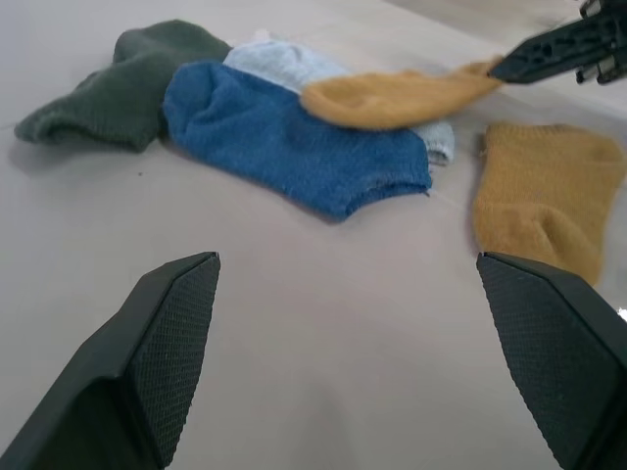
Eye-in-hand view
distance the surface at (147, 345) to the surface at (498, 141) ... 26.1cm
the surface at (599, 306) camera range ... 6.6cm
depth to the surface at (363, 115) ... 23.0cm
sensor-to-surface at (606, 178) distance ... 24.6cm
camera depth of the surface at (498, 141) ... 25.9cm
the surface at (147, 345) depth from viewpoint ... 6.1cm
range to the surface at (553, 436) ... 7.2cm
the surface at (599, 306) to the surface at (149, 173) straight line ... 20.9cm
